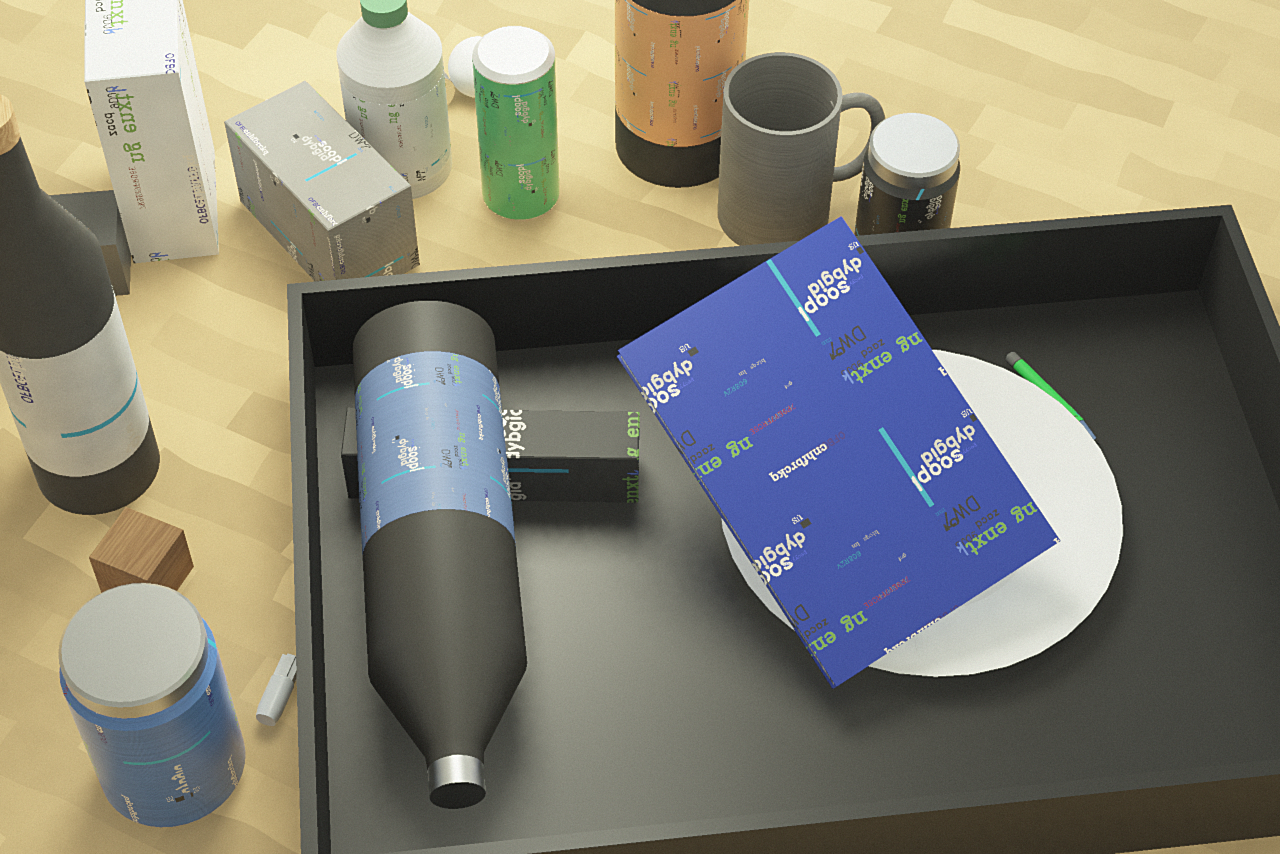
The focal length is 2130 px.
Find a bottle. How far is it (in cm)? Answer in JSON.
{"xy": [437, 536], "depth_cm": 118.0}
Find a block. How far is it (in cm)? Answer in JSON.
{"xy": [141, 553], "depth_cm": 123.4}
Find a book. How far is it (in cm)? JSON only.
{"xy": [837, 450], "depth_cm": 122.7}
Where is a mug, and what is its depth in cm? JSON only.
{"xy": [779, 165], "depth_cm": 136.4}
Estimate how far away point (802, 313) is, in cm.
124.4
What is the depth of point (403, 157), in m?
1.43
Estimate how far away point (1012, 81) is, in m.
1.54
